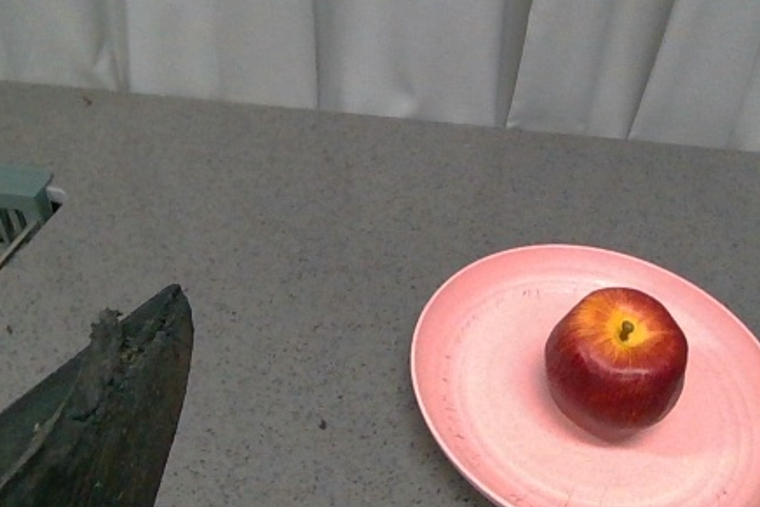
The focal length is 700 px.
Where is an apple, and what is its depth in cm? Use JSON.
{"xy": [614, 354], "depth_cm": 37.7}
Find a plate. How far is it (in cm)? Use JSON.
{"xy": [680, 488], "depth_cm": 38.5}
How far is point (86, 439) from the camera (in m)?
0.07
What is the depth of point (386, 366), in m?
0.46
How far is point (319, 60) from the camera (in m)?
0.73
